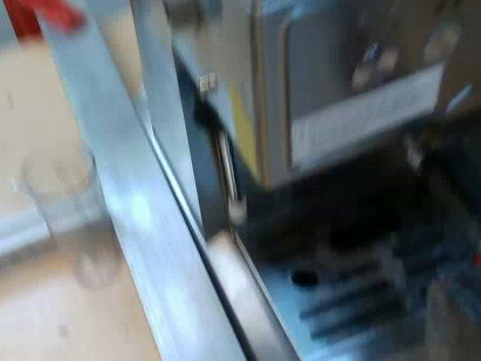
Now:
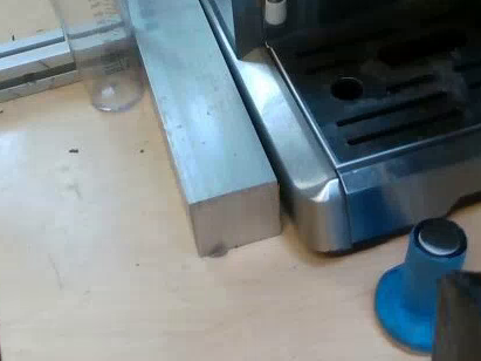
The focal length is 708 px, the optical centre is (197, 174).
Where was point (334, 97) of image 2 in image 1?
[294, 289]
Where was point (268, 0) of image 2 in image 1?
[231, 201]
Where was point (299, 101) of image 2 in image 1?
[265, 294]
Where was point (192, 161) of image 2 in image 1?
[177, 360]
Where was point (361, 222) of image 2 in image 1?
out of view
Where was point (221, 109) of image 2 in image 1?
[197, 302]
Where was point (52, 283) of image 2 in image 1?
out of view
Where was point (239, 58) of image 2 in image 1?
[208, 246]
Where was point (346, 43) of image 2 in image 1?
[300, 230]
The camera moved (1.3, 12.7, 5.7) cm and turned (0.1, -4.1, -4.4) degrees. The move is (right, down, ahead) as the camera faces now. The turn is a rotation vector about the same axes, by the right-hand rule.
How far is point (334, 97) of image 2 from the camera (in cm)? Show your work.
Match in image 1: (294, 289)
Lens distortion: small
With the camera's turn undone = (294, 289) rotated by (-0.1, 4.1, 4.4) degrees = (337, 301)
Disparity in y = 301 - 97 = 204 px
Pixels from centre = 301 - 174 = 127 px
Depth = (focal length * move down - pixels from centre * move ahead) / disparity = (708 * 12.7 - 127 * 5.7) / 204 = (8991.6 - 723.9) / 204 = 8267.7 / 204 = 40.5 cm
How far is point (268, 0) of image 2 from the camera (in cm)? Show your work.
Match in image 1: (231, 201)
Lens distortion: small
With the camera's turn undone = (231, 201) rotated by (-0.1, 4.1, 4.4) degrees = (280, 207)
Disparity in y = 207 - 0 = 207 px
Pixels from centre = 207 - 174 = 33 px
Depth = (focal length * move down - pixels from centre * move ahead) / disparity = (708 * 12.7 - 33 * 5.7) / 207 = (8991.6 - 188.1) / 207 = 8803.5 / 207 = 42.5 cm
